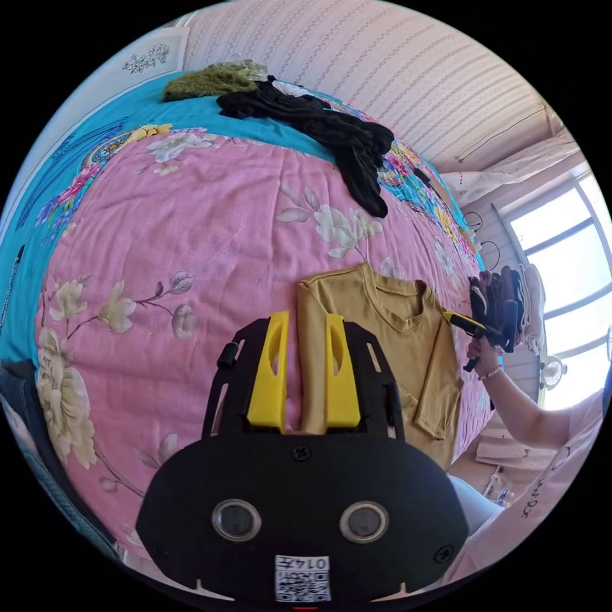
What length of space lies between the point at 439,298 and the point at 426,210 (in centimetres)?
38.4

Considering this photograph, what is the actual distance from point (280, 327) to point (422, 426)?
353mm

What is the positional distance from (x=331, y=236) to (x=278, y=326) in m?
0.200

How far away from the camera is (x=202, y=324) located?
15.7 cm

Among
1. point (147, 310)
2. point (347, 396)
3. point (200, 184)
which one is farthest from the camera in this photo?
point (200, 184)

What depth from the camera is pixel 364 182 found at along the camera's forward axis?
309 millimetres

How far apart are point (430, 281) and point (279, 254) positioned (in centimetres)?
36.5

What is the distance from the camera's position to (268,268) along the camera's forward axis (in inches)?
7.84

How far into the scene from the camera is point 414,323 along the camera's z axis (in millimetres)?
306

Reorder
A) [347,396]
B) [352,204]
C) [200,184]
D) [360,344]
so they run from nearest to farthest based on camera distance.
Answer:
[347,396]
[360,344]
[200,184]
[352,204]

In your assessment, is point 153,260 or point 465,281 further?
point 465,281

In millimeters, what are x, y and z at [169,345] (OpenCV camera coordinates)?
(-132, 32, 137)

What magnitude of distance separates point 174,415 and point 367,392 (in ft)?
0.565

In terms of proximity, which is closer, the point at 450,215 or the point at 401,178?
the point at 401,178

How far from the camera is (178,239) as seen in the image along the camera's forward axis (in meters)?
0.159

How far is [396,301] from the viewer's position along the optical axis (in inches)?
11.49

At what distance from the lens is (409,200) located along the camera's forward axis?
18.65 inches

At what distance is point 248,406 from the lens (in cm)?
6.4

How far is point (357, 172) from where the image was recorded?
0.311 meters

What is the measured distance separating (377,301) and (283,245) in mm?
163

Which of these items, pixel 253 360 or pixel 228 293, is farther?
pixel 228 293

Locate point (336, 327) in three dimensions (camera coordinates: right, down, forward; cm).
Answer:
(1.7, 1.0, 10.5)

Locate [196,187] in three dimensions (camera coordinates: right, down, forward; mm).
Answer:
(-152, -168, 179)
